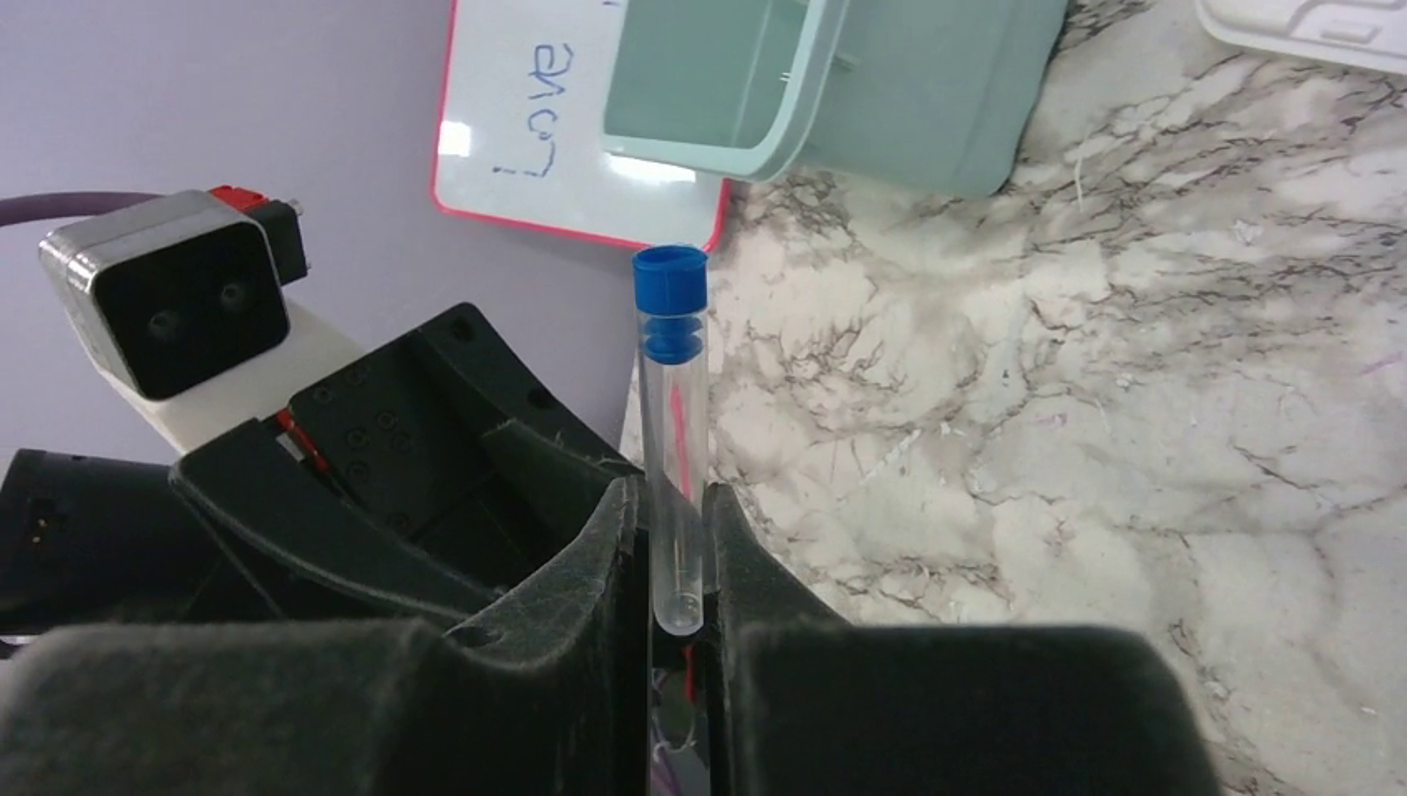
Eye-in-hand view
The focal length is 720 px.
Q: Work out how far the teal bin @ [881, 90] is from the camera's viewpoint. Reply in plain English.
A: The teal bin @ [881, 90] is at a depth of 29.9 cm.
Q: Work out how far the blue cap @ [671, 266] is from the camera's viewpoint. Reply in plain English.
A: The blue cap @ [671, 266] is at a depth of 11.9 cm.
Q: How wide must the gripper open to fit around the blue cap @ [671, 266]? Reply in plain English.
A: The real width of the blue cap @ [671, 266] is roughly 1.2 cm.
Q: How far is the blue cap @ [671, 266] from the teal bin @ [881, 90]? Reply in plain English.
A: The straight-line distance between the blue cap @ [671, 266] and the teal bin @ [881, 90] is 22.5 cm.
